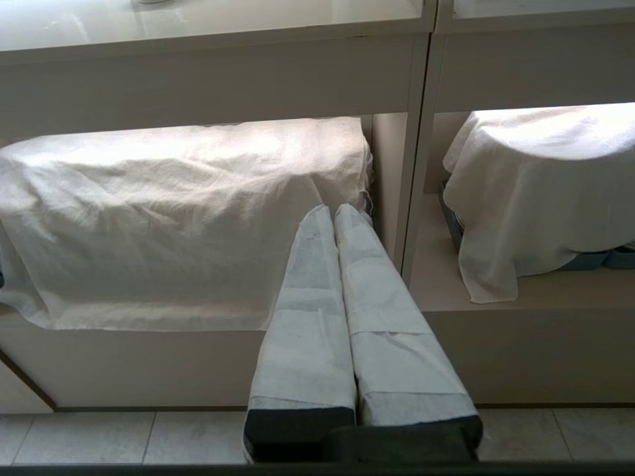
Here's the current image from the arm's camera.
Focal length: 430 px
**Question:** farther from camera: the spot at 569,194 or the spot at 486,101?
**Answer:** the spot at 569,194

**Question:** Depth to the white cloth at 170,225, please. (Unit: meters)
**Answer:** approximately 0.768 metres

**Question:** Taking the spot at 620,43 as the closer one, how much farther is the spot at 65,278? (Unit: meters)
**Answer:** approximately 0.356 metres

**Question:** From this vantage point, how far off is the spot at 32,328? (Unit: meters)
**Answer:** approximately 0.820 metres

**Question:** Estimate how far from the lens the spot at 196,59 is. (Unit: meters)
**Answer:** approximately 0.463 metres

